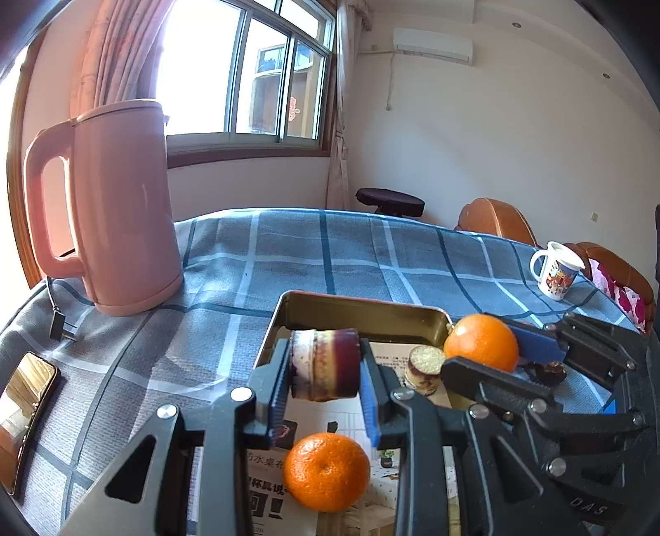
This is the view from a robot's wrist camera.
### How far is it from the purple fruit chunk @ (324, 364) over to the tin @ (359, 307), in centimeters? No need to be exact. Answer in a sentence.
The Euclidean distance from the purple fruit chunk @ (324, 364) to the tin @ (359, 307) measures 12 cm.

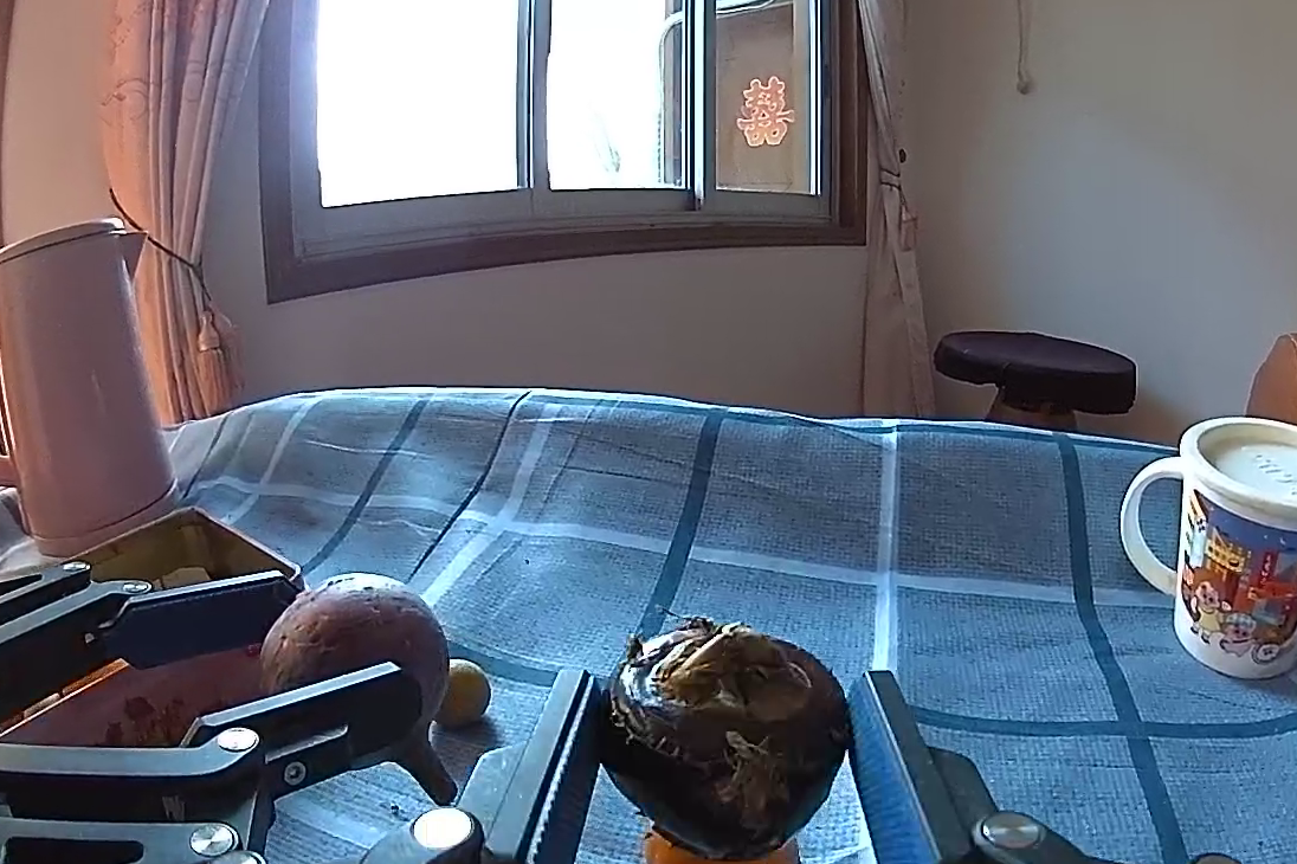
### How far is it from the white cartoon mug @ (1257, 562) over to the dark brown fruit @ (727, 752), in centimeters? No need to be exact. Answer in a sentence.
The Euclidean distance from the white cartoon mug @ (1257, 562) to the dark brown fruit @ (727, 752) measures 26 cm.

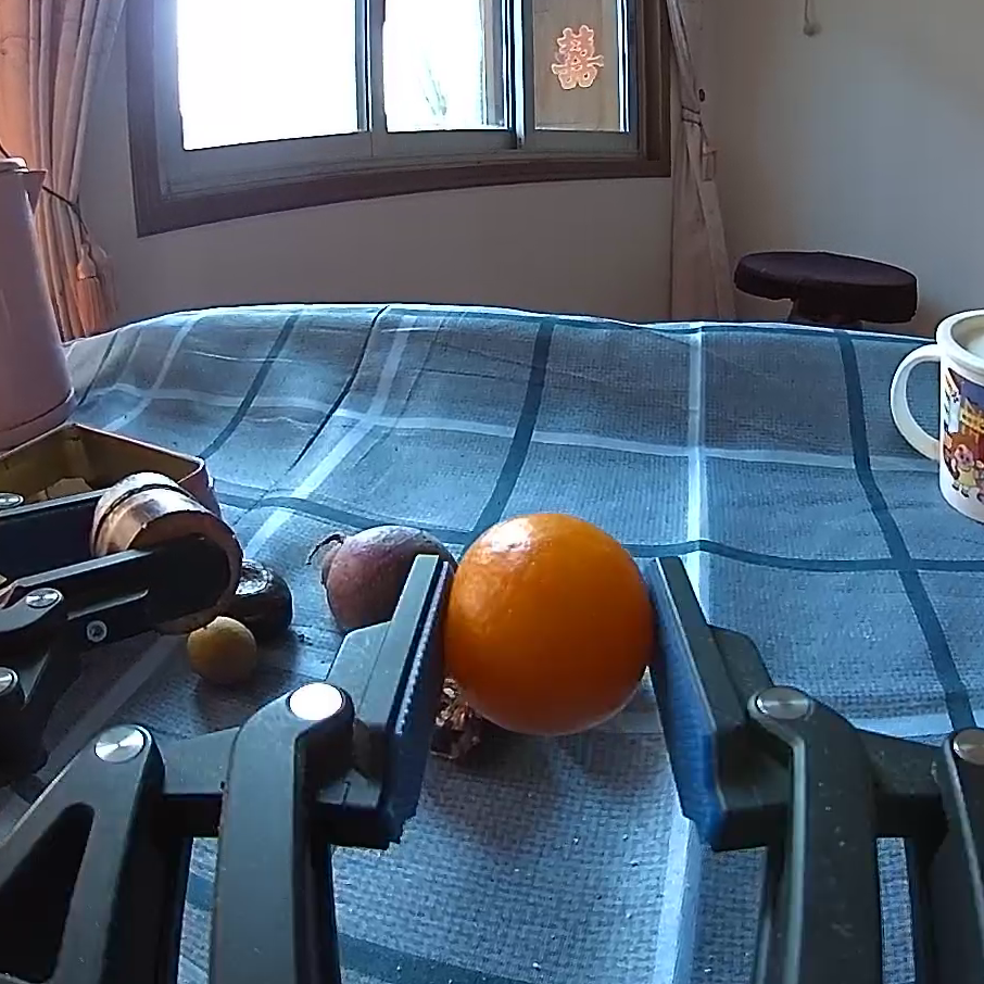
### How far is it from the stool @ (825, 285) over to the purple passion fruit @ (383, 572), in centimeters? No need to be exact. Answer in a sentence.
The Euclidean distance from the stool @ (825, 285) to the purple passion fruit @ (383, 572) measures 190 cm.

